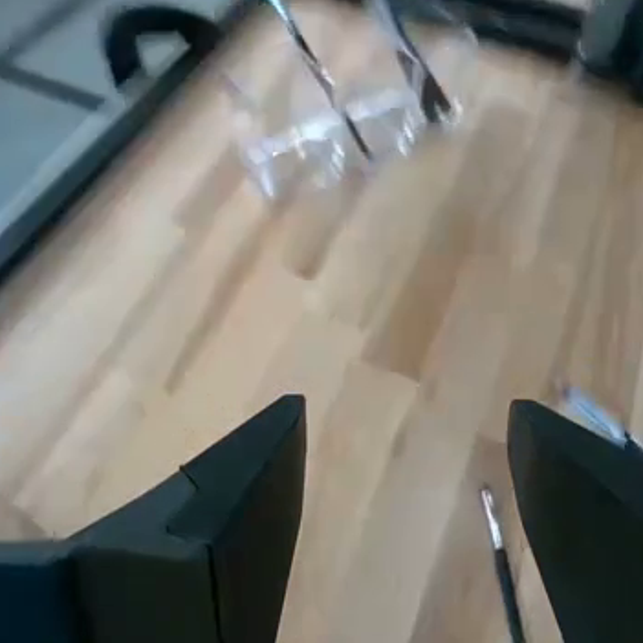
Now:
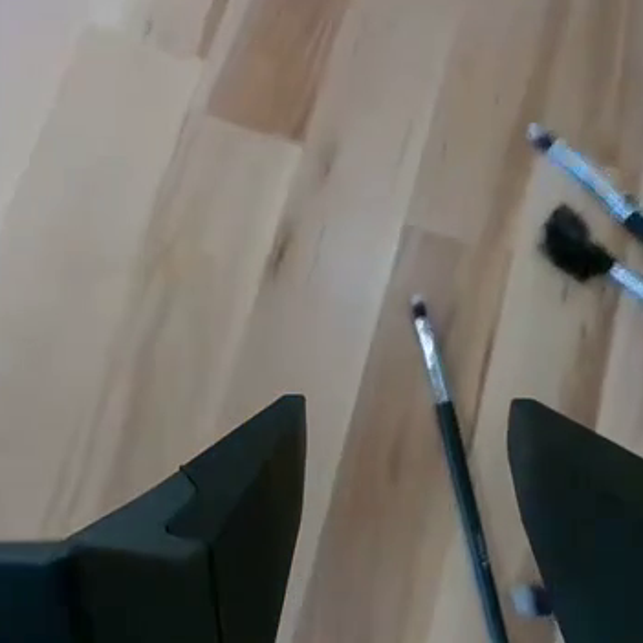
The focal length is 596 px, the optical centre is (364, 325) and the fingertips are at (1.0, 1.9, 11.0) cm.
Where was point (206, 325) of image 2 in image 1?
[349, 487]
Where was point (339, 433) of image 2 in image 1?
[428, 566]
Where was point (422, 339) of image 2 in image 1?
[486, 506]
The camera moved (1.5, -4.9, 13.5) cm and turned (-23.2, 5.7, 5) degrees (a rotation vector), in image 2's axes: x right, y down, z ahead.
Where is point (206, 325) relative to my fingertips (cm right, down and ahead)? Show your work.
Match in image 1: (349, 487)
Lens distortion: small
Without the rotation = (349, 487) rotated by (23.2, -5.7, -5) degrees = (293, 245)
Shift in x = 293 - 206 = 87 px
Pixels from centre = 293 - 364 = -71 px
Depth = (focal length * move right - pixels from centre * move ahead) / shift = (596 * 1.5 - (-71) * 13.5) / 87 = (894 - (-958.5)) / 87 = 1852.5 / 87 = 21.3 cm
Right of the camera = (x - centre x) * depth / focal length = (206 - 364) * 21.3 / 596 = -5.6 cm
Down from the camera = (y - centre y) * depth / focal length = (325 - 325) * 21.3 / 596 = 0.0 cm
From the fingertips = (right, down, depth) - fingertips = (-5.6, 0.0, 21.3) - (1.0, 1.9, 11.0) = (-6.6, -1.9, 10.3) cm
Between the fingers? no
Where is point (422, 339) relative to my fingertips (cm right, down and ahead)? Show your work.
Match in image 1: (486, 506)
Lens distortion: small
Without the rotation = (486, 506) rotated by (23.2, -5.7, -5) degrees = (426, 250)
Shift in y = 250 - 339 = -89 px
Pixels from centre = 250 - 325 = -75 px
Depth = (focal length * move down - pixels from centre * move ahead) / shift = (596 * (-4.9) - (-75) * 13.5) / (-89) = (-2920.4 - (-1012.5)) / (-89) = -1907.9 / (-89) = 21.4 cm
Right of the camera = (x - centre x) * depth / focal length = (422 - 364) * 21.4 / 596 = 2.1 cm
Down from the camera = (y - centre y) * depth / focal length = (339 - 325) * 21.4 / 596 = 0.5 cm
From the fingertips = (right, down, depth) - fingertips = (2.1, 0.5, 21.4) - (1.0, 1.9, 11.0) = (1.1, -1.4, 10.4) cm
Between the fingers? no
